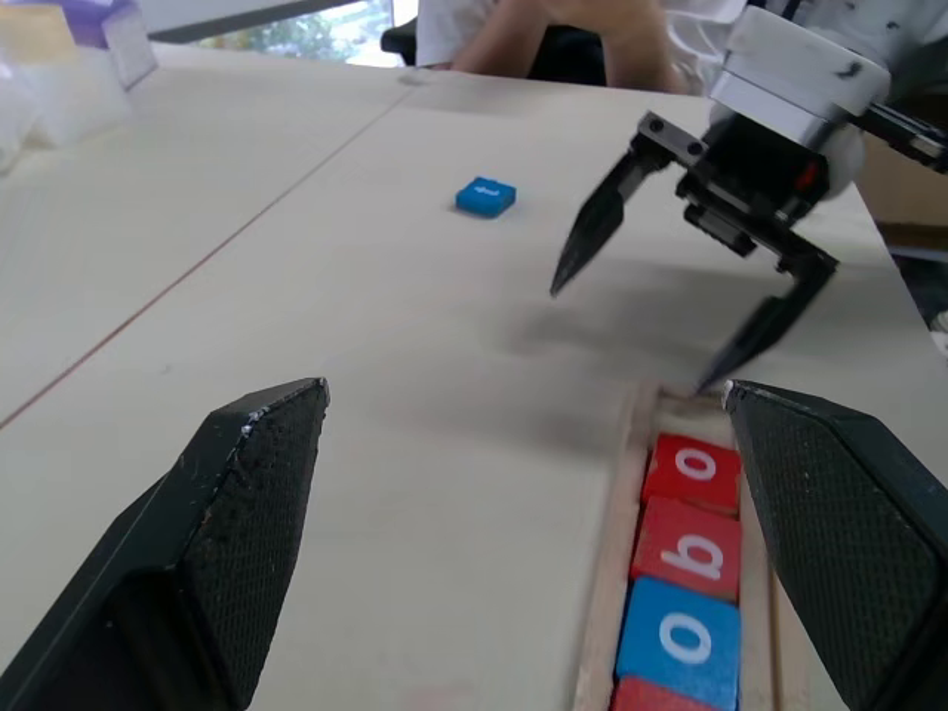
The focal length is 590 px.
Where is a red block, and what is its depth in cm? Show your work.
Pixel: (689, 547)
Opposite edges: (640, 535), (739, 560)
Apparent size = sqrt((739 - 640)^2 + (560 - 535)^2) = 102 px
Physical size: about 3.1 cm
Depth = focal length * physical size / apparent size = 590 * 3.1 / 102 = 17.9 cm
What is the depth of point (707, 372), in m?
0.247
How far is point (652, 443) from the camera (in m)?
0.229
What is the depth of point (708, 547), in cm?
18.6
